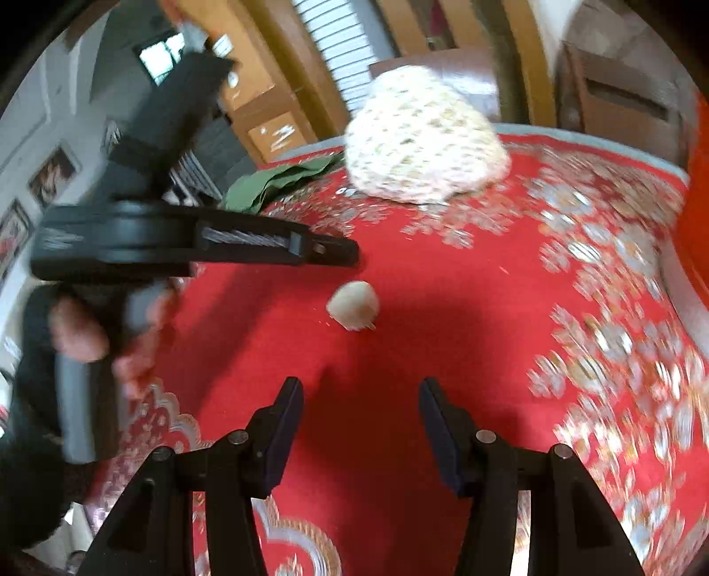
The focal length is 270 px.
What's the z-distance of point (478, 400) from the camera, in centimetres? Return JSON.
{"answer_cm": 12.3}
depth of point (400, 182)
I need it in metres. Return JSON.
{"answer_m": 0.211}
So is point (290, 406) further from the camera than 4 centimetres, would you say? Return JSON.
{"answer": true}
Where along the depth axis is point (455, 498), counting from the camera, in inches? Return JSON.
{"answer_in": 3.9}
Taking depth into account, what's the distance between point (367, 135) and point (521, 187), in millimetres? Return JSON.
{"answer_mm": 150}
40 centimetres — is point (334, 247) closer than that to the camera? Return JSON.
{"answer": true}
